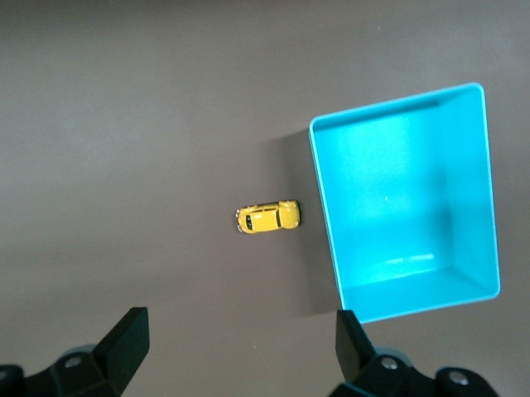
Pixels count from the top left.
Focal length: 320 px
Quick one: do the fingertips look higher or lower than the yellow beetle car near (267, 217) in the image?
lower
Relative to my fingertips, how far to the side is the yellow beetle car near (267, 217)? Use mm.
14 millimetres right
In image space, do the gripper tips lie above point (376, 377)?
yes
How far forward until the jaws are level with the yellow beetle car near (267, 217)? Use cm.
36.7 centimetres
